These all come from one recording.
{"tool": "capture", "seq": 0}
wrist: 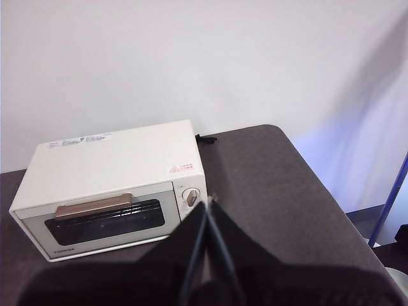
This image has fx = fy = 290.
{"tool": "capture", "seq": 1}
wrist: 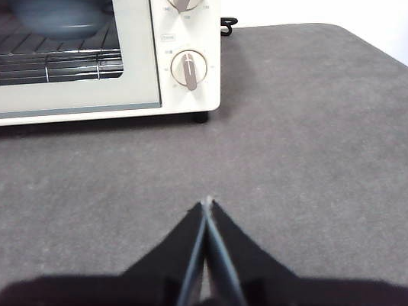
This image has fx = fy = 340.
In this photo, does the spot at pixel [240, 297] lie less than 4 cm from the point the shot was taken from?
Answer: nope
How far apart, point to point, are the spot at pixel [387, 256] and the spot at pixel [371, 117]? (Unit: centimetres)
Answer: Around 21.4 cm.
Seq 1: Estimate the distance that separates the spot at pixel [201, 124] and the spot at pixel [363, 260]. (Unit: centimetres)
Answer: 22.8 cm
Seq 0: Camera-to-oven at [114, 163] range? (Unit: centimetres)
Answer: Around 59.3 cm.
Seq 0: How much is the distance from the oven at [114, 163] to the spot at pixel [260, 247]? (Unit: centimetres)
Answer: It's about 54.6 cm.
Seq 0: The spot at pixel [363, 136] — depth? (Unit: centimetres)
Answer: Somewhere near 121.2 cm.
